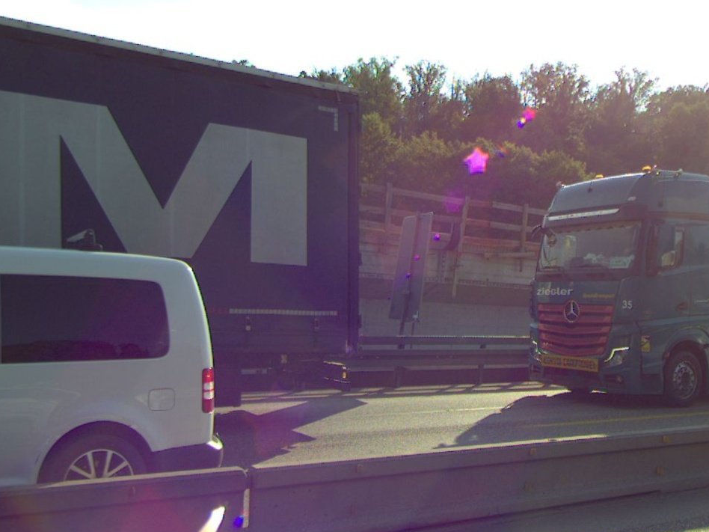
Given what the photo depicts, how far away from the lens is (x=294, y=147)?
28.9 feet

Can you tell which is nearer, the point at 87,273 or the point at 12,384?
the point at 12,384

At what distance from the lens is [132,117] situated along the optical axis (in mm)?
7924

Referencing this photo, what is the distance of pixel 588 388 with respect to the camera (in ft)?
43.3

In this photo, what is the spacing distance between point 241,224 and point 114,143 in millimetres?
1564

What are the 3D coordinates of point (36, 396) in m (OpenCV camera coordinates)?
(-1.97, 0.77, 4.58)

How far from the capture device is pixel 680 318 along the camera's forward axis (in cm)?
1196

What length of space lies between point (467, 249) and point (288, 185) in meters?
12.3

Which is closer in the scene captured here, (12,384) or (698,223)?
(12,384)

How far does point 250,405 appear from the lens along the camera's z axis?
535 cm

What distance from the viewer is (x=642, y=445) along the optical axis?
6.16m

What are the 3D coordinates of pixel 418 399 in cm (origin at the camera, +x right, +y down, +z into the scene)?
(100, 199, 1136)

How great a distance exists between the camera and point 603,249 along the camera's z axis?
538 inches

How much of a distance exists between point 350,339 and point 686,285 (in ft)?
20.7

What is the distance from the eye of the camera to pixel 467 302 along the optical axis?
21736 millimetres

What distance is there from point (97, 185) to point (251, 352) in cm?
329

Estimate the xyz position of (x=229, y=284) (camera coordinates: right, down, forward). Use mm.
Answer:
(-916, 136, 5421)

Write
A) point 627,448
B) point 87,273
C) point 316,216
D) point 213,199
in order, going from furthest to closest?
point 316,216 → point 213,199 → point 627,448 → point 87,273

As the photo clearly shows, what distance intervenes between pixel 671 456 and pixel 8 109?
6.93 m

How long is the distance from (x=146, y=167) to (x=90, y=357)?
3.61 meters

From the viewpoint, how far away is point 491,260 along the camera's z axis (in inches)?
822

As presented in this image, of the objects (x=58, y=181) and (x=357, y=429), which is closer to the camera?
(x=58, y=181)

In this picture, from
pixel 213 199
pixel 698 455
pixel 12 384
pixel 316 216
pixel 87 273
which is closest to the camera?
pixel 12 384
